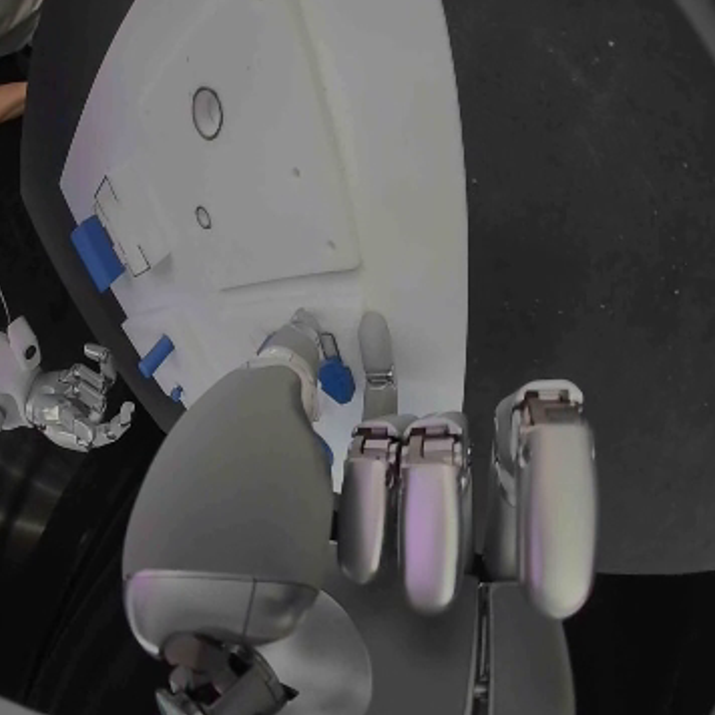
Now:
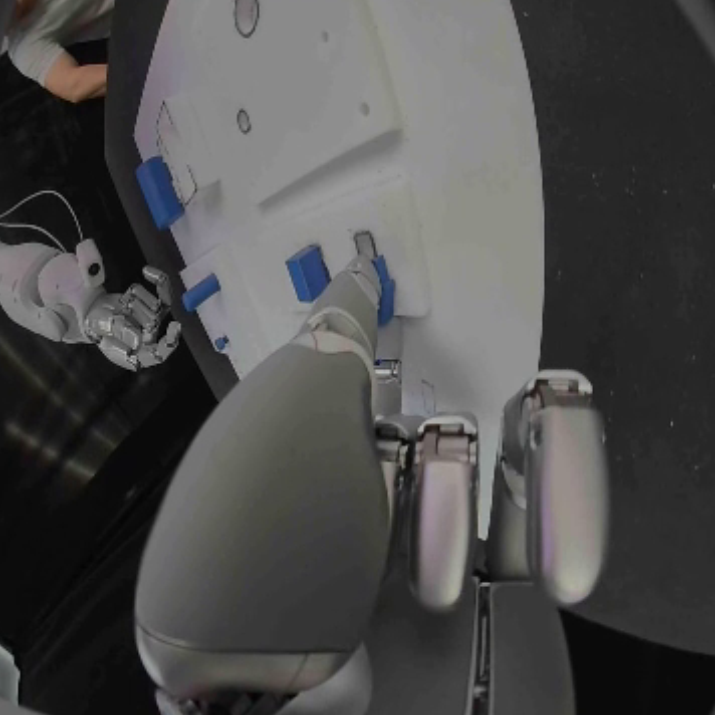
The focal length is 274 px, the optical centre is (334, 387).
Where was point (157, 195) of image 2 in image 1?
[97, 260]
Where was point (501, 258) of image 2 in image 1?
[434, 353]
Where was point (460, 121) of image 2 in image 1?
[411, 261]
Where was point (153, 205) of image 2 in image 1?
[92, 269]
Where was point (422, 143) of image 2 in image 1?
[378, 272]
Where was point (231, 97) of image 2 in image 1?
[188, 190]
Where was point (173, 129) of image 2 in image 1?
[119, 206]
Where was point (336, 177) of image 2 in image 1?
[299, 282]
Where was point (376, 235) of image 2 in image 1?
[337, 337]
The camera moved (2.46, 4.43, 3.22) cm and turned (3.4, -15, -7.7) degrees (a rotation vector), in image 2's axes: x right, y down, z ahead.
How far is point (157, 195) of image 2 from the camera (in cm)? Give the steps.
Match in image 1: (97, 260)
Lens distortion: too large to triangulate
Depth ≈ 20.9 cm
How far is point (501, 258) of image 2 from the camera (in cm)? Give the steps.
Match in image 1: (434, 353)
Lens distortion: too large to triangulate
Depth ≈ 9.3 cm
